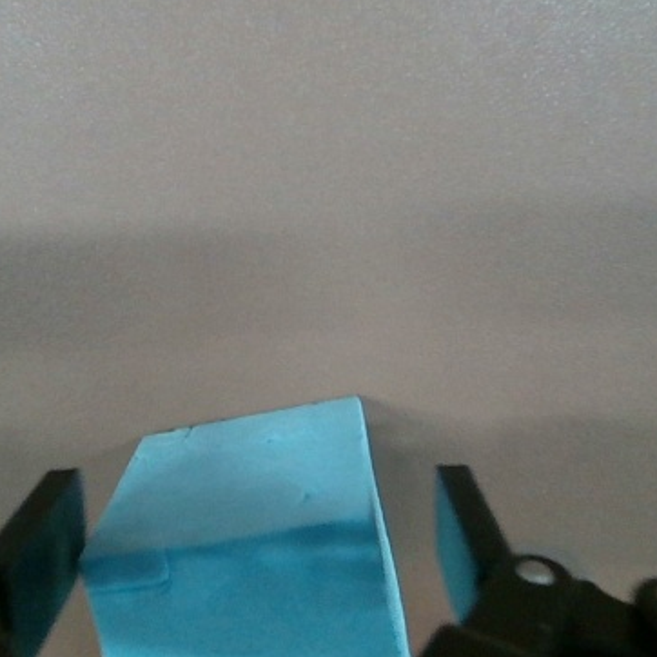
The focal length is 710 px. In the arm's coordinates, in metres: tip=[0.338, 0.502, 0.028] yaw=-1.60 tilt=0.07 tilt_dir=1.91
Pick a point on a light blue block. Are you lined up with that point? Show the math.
Light blue block: pixel (249, 547)
Going straight down, the gripper lands at: (261, 485)
Gap right in the image ≈ 0.003 m
Gap up in the image ≈ 0.007 m, ignoring height (the point only appears below the landing spot because of the viewpoint)
Image right, in the arm's axes = (cos(yaw), sin(yaw)) = (cos(-1.60), sin(-1.60)) = (-0.029, -1.000)
Image up, in the arm's axes = (-sin(yaw), cos(yaw)) = (1.000, -0.029)
Move = gap right · image right + gap up · image up = 0.003 · (-0.029, -1.000) + 0.007 · (1.000, -0.029) = (0.007, -0.003) m
Target = tip + move = (0.338, 0.502) + (0.007, -0.003) = (0.345, 0.499) m
Length of the move = √(0.007² + (-0.003)²) = 0.008 m
Lined up (within 0.02 m)? 0.008 < 0.02, so yes
